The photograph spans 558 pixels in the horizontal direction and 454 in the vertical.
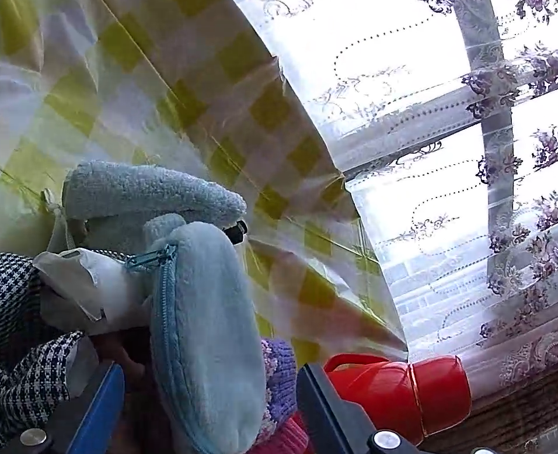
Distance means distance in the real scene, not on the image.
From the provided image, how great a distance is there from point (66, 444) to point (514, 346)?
5.177 feet

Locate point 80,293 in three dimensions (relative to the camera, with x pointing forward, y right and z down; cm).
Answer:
(12.1, -7.5, 2.4)

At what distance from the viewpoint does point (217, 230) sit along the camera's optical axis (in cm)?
17.1

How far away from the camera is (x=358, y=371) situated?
39.6 centimetres

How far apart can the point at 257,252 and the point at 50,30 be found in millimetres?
410

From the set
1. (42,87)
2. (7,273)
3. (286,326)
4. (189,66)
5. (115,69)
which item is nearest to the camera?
(7,273)

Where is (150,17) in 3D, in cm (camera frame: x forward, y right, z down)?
(34.9, -13.3, -24.9)

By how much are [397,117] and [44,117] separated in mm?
576

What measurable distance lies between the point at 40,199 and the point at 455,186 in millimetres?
821

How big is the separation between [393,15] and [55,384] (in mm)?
617

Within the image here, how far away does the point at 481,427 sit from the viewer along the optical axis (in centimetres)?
142.3

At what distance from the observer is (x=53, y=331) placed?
12.7 cm

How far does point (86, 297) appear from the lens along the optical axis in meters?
0.121

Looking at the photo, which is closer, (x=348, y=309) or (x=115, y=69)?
(x=115, y=69)

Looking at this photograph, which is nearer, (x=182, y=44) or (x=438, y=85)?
(x=182, y=44)

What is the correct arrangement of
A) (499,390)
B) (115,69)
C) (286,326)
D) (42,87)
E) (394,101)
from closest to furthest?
(42,87) → (115,69) → (286,326) → (394,101) → (499,390)

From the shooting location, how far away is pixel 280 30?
1.655 ft

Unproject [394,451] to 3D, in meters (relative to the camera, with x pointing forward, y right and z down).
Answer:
(0.070, 0.030, 0.050)

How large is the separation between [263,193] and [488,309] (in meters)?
1.050

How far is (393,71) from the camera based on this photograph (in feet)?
1.855

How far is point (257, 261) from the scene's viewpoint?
53.8cm

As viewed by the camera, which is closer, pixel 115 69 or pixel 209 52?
pixel 115 69

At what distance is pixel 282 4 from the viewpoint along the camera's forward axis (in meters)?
0.477
